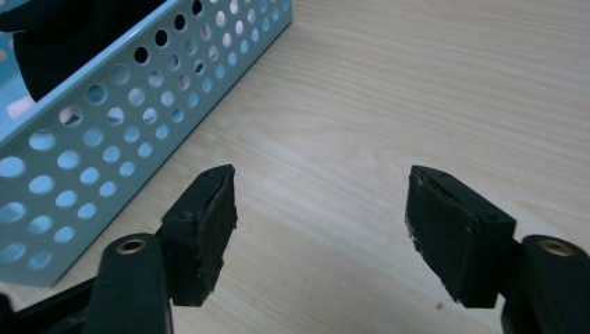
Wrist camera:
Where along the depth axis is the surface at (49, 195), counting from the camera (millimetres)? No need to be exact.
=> 141
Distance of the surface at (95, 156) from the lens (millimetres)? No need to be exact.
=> 153
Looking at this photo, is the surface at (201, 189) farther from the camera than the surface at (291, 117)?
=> no
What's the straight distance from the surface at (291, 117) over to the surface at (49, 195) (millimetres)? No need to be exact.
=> 143
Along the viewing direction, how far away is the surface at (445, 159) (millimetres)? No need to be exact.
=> 183
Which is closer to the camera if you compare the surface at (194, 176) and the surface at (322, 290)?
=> surface at (322, 290)
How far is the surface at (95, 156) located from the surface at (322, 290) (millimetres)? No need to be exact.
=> 134
